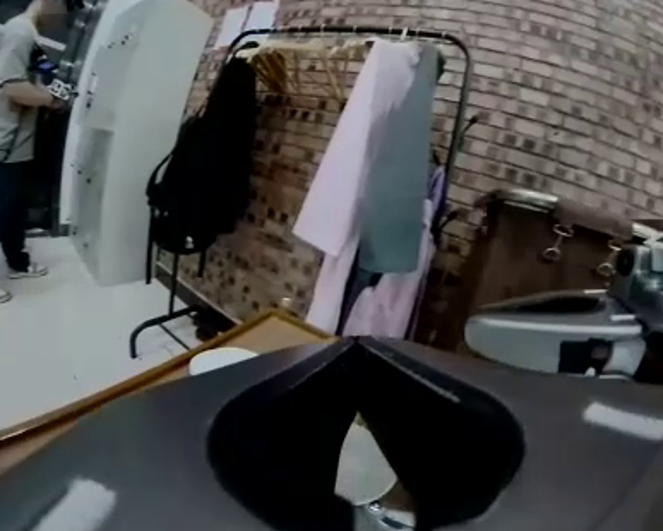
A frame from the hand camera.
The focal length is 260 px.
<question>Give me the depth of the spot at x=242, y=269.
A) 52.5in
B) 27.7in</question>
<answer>A)</answer>
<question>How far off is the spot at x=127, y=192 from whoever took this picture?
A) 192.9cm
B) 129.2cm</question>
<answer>B)</answer>
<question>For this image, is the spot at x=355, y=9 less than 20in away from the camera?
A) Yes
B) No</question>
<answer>B)</answer>
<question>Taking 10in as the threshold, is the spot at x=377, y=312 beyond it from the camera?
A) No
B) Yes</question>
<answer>B)</answer>
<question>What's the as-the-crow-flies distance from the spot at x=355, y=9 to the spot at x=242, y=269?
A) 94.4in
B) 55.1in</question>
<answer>B)</answer>
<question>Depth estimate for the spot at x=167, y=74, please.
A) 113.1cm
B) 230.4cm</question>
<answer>A)</answer>
